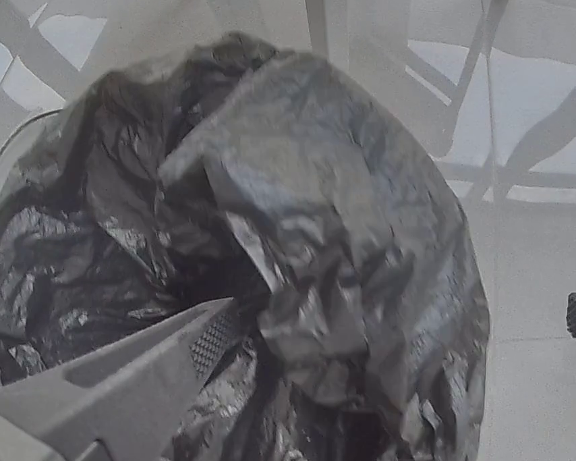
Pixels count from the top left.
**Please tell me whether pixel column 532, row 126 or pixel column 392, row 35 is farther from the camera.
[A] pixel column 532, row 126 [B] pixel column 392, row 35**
[B]

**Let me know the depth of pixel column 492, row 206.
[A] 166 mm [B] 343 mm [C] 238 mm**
[B]

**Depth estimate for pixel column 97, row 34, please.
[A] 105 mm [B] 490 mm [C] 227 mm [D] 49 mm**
[B]

